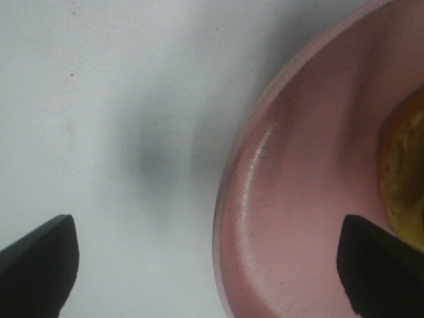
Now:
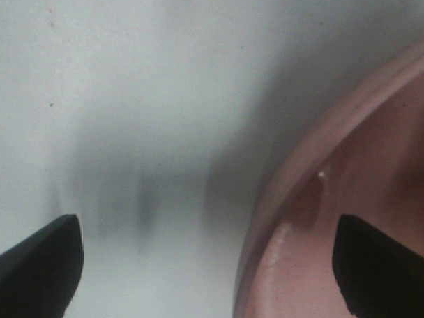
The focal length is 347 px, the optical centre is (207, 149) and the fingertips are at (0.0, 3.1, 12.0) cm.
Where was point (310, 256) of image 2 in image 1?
[277, 198]
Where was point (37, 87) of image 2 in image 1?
[61, 61]
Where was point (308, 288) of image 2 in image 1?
[277, 226]
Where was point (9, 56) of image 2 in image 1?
[40, 38]
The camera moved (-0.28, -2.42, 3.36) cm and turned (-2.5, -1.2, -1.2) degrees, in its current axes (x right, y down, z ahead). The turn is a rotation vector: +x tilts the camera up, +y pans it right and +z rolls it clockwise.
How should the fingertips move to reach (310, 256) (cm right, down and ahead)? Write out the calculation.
Same point in image 1: (277, 198)
Lens distortion: small
With the camera's turn undone = (277, 198) rotated by (2.5, 1.2, 1.2) degrees = (283, 184)
Disparity in y = 184 - 256 = -72 px
Pixels from centre = 184 - 149 = 35 px
Depth = (focal length · move down - pixels from centre · move ahead) / disparity = (347 · (-2.42) - 35 · 3.36) / (-72) = (-839.74 - 117.6) / (-72) = -957.34 / (-72) = 13.3 cm
Right of the camera = (x - centre x) · depth / focal length = (310 - 207) · 13.3 / 347 = 3.9 cm
Down from the camera = (y - centre y) · depth / focal length = (256 - 149) · 13.3 / 347 = 4.1 cm
From the fingertips = (right, down, depth) - fingertips = (3.9, 4.1, 13.3) - (0.0, 3.1, 12.0) = (3.9, 1.0, 1.3) cm
If I closed now, would that point be between the fingertips? maybe
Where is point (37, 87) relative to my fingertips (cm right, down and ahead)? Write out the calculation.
Same point in image 1: (61, 61)
Lens distortion: small
With the camera's turn undone = (61, 61) rotated by (2.5, 1.2, 1.2) degrees = (70, 43)
Disparity in y = 43 - 87 = -44 px
Pixels from centre = 43 - 149 = -106 px
Depth = (focal length · move down - pixels from centre · move ahead) / disparity = (347 · (-2.42) - (-106) · 3.36) / (-44) = (-839.74 - (-356.16)) / (-44) = -483.58 / (-44) = 11.0 cm
Right of the camera = (x - centre x) · depth / focal length = (37 - 207) · 11.0 / 347 = -5.4 cm
Down from the camera = (y - centre y) · depth / focal length = (87 - 149) · 11.0 / 347 = -2.0 cm
From the fingertips = (right, down, depth) - fingertips = (-5.4, -2.0, 11.0) - (0.0, 3.1, 12.0) = (-5.4, -5.1, -1.0) cm
If I closed now, would that point be between the fingertips? no
